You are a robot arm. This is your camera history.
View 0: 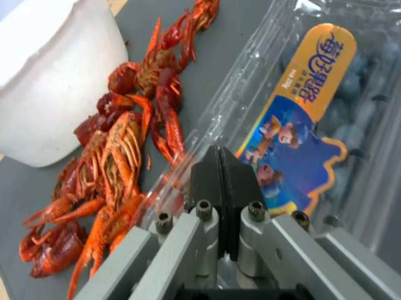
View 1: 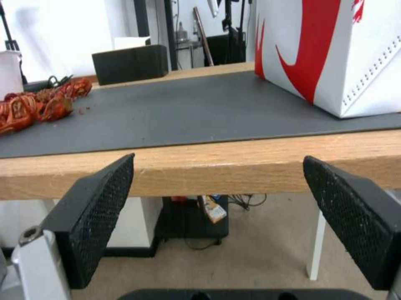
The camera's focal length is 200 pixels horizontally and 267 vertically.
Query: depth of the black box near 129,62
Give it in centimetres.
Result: 64.9
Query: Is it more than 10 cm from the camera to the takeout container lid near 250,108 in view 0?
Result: yes
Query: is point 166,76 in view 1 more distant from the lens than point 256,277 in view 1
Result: no
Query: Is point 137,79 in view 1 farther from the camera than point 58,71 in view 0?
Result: yes
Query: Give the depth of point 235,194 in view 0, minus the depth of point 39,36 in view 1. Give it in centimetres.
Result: -70.5
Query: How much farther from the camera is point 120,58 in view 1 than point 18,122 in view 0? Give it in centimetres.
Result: 45.3
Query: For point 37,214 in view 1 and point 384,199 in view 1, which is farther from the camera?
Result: point 37,214 in view 1
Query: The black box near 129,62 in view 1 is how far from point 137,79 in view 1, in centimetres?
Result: 4.4
